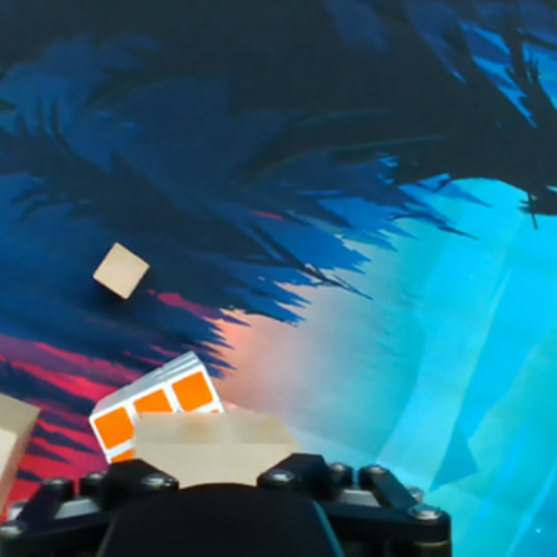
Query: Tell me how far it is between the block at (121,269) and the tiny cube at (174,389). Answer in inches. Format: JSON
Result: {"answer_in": 2.7}
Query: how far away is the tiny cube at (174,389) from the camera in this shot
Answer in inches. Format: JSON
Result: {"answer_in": 12.1}
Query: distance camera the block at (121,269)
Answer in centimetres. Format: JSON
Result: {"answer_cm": 34.1}
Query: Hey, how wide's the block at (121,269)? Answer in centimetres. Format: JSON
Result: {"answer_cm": 2.0}
